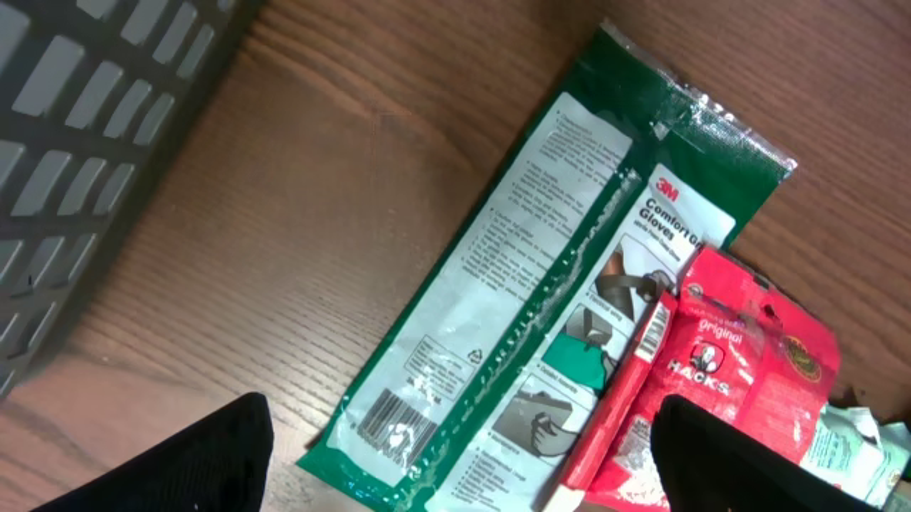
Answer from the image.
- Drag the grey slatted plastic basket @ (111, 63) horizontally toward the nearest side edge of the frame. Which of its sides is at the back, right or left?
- right
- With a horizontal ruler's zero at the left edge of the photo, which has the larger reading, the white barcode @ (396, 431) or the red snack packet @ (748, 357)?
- the red snack packet
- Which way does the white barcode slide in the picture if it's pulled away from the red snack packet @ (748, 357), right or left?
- left
